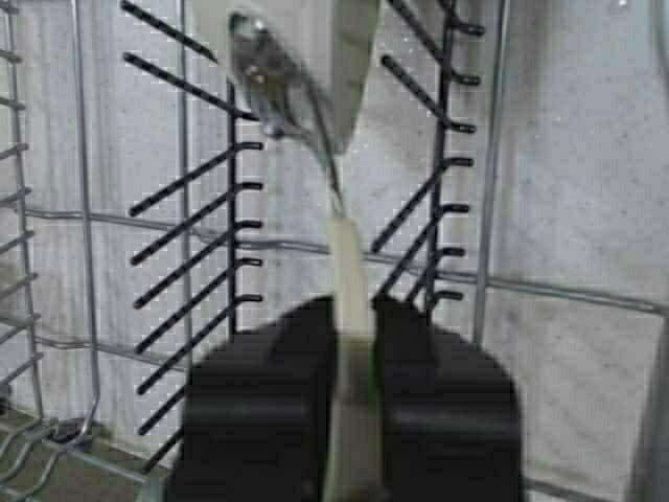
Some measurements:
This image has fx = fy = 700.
Depth reading at point (350, 206), in metres? 0.310 meters
